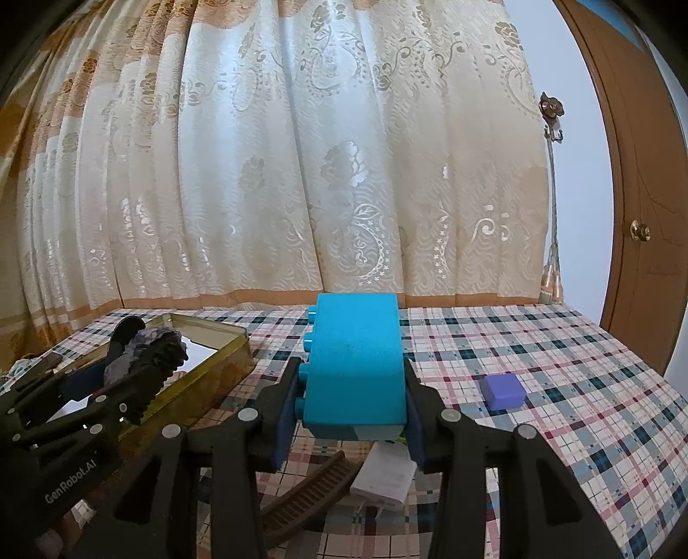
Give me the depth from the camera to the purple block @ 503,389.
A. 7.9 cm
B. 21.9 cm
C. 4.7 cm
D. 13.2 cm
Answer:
B.
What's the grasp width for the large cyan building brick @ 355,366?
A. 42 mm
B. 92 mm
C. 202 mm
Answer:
A.
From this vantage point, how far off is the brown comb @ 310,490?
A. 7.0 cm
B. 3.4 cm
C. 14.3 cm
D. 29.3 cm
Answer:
C.
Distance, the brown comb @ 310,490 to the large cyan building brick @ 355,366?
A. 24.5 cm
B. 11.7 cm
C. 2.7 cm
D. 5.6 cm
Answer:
B.
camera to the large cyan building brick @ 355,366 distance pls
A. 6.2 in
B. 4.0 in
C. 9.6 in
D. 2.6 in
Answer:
B.
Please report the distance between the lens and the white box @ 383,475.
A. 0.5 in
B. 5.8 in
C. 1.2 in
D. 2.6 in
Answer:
B.
